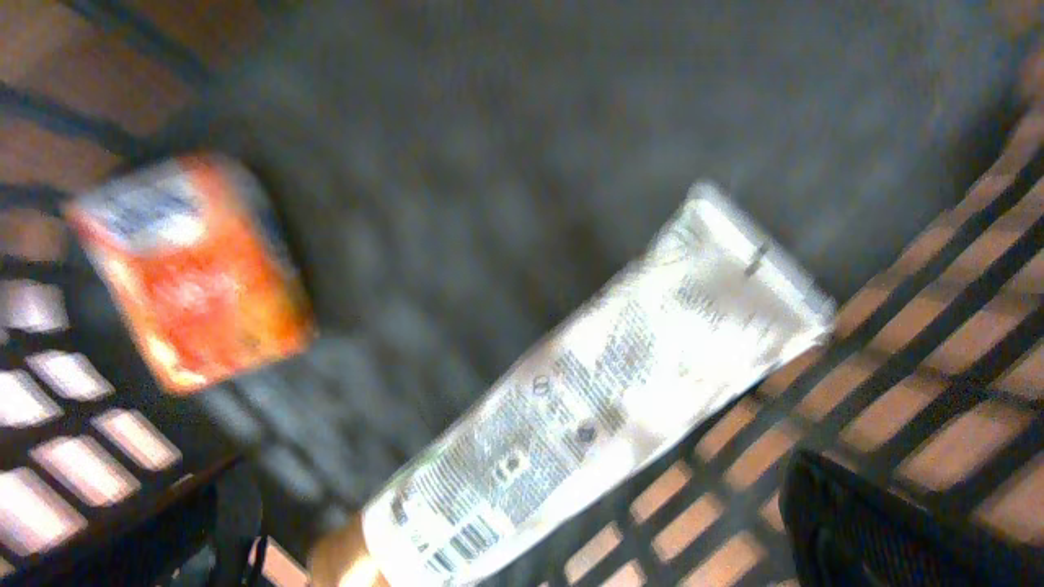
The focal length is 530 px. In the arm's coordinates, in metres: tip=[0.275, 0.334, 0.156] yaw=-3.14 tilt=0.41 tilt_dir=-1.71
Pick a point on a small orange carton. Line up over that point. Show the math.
Small orange carton: pixel (175, 222)
Spot straight below the gripper: (502, 355)
Error right in the picture ≈ -0.115 m
Error up in the picture ≈ 0.052 m
Picture right, in the arm's axes = (cos(yaw), sin(yaw)) = (cos(-3.14), sin(-3.14)) = (-1.000, -0.002)
Picture up, in the arm's axes = (-sin(yaw), cos(yaw)) = (0.002, -1.000)
Move = error right * picture right + error up * picture up = -0.115 * (-1.000, -0.002) + 0.052 * (0.002, -1.000) = (0.115, -0.052) m
Goal = tip + move = (0.275, 0.334) + (0.115, -0.052) = (0.390, 0.282) m
Distance to move = sqrt(0.115^2 + (-0.052)^2) = 0.126 m
Lined up to begin with (within 0.02 m)? 0.126 >= 0.02, so no
